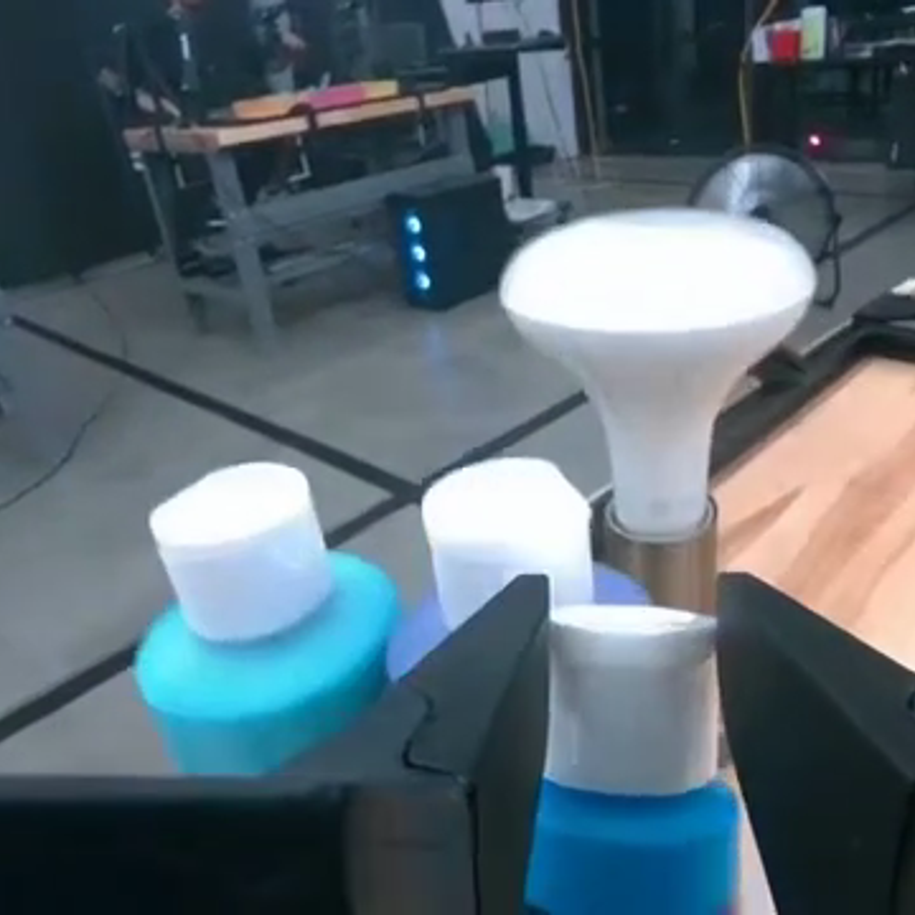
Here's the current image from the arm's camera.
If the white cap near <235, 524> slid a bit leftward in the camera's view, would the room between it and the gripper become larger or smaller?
Larger.
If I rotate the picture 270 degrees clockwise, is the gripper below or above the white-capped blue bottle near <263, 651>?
Above.
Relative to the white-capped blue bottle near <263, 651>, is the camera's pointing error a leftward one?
No.
